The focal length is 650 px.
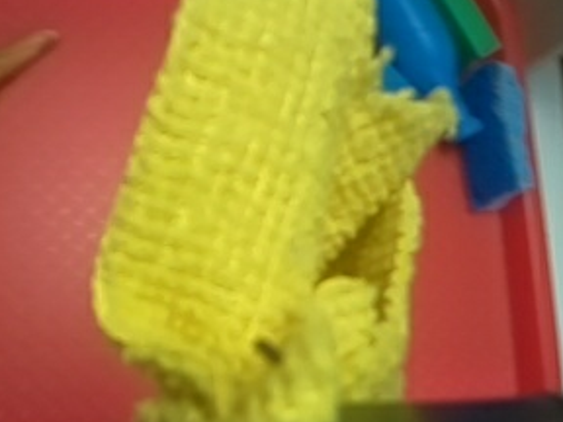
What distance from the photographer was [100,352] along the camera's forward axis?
279 millimetres

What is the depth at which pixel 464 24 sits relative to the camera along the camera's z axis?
339 millimetres

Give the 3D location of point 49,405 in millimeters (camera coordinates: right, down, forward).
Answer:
(-100, 84, 270)

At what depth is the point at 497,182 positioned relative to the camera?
0.333 metres

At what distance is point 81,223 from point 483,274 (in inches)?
8.09

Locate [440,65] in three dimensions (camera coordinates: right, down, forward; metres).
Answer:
(0.080, -0.074, 0.333)

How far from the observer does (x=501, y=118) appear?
330 millimetres

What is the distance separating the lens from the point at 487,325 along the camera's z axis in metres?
0.335

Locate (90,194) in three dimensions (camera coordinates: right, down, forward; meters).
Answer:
(-0.087, -0.008, 0.293)

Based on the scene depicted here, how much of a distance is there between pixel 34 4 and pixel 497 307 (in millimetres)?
276

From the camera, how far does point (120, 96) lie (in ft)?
1.003

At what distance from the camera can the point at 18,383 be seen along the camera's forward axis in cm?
26.8

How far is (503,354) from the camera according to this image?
1.098 ft

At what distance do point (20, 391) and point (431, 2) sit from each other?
10.82 inches

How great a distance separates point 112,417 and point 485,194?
0.215 m

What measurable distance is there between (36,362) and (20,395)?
0.016m

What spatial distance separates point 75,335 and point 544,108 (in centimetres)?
28.5

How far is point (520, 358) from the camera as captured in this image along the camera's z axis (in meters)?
0.334
